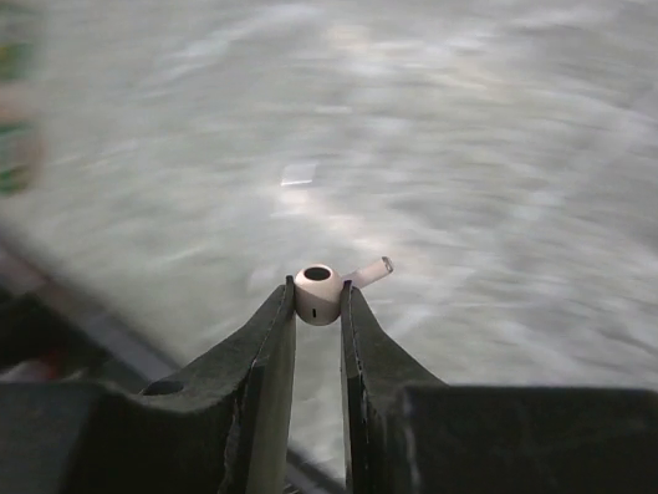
Operator: Checking: how far is the surface at (472, 186) from my camera right now? I need it in cm. Roughly is fine. Number only.
Robot: 30
Operator: Estimate the camera's range to the surface at (240, 294). I need it in cm. Roughly is fine. Number only.
Robot: 40
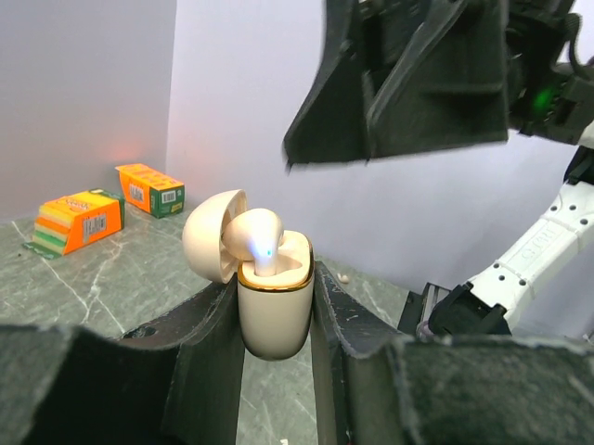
Operator: Checking: how far is the surface at (215, 405) from my camera right now? I need it in cm. Roughly is fine. Number only.
Robot: 9
Operator: Estimate the camera's range to the surface at (87, 293). I need it in cm. Roughly is fine. Number only.
Robot: 54
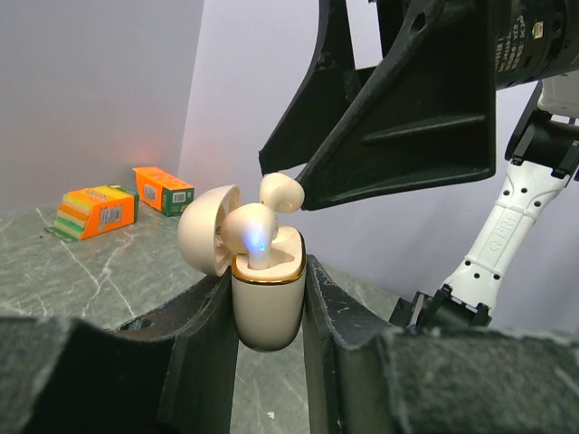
Operator: Checking: how far is the surface at (560, 412) from my camera right now? I need it in cm. Roughly is fine. Number only.
Robot: 3
Operator: Estimate the camera's range to the surface at (403, 217). I need it in cm. Roughly is fine. Number only.
Robot: 76
